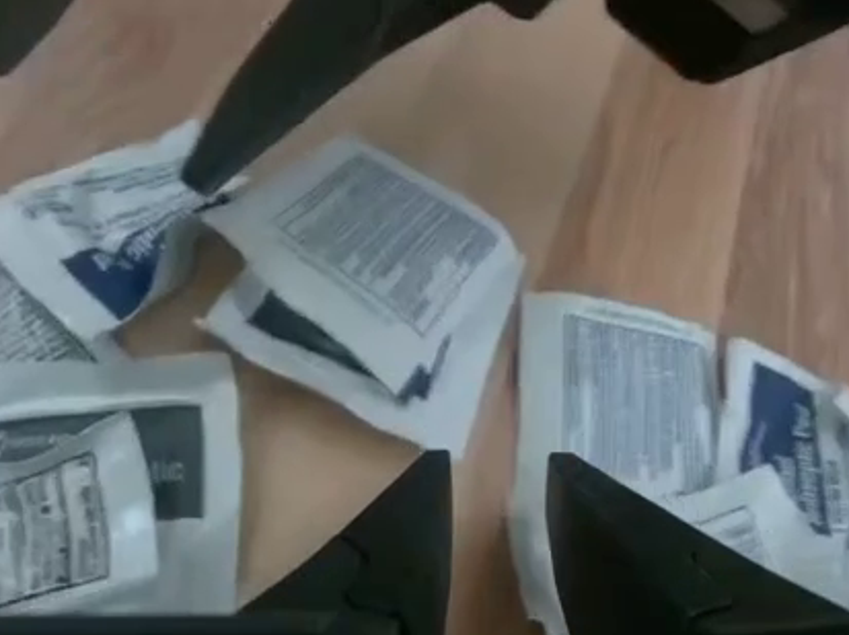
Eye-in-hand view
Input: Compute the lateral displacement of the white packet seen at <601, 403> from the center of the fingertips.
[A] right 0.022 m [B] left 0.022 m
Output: A
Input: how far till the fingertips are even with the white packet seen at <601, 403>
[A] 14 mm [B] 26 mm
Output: B
